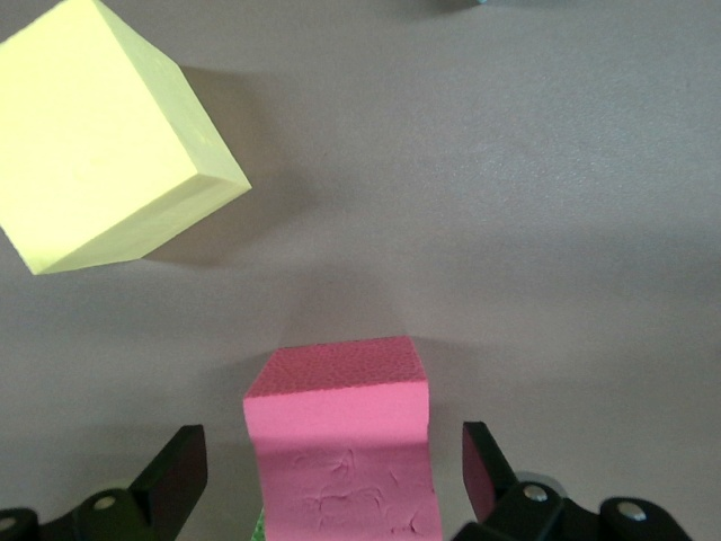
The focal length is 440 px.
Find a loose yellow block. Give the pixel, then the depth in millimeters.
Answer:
[106, 140], 125 millimeters

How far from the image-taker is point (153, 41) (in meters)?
0.18

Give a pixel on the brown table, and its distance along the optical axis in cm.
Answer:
(507,224), 18.9 cm

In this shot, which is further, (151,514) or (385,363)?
(385,363)

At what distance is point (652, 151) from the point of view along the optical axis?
0.607 feet

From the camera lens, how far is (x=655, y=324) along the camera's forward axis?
194 millimetres

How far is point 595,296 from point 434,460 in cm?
10.4

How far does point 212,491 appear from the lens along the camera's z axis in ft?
0.67

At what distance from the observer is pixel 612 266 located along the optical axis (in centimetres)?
19.1

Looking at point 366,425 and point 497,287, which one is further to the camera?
point 497,287

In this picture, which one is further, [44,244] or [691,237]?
[691,237]

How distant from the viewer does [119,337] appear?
0.641 feet

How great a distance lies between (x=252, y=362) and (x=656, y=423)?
0.19m

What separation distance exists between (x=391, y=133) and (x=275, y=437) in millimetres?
127

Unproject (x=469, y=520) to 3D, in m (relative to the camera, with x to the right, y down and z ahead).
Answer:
(0.050, 0.117, 0.205)

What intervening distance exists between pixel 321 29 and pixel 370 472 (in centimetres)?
17.1

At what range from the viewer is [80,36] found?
0.12 meters

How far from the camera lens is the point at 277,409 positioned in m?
0.14

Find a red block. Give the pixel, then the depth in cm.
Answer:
[344,441], 13.6 cm

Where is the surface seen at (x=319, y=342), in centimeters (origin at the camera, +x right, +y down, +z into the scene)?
(-1.9, 3.1, 19.4)
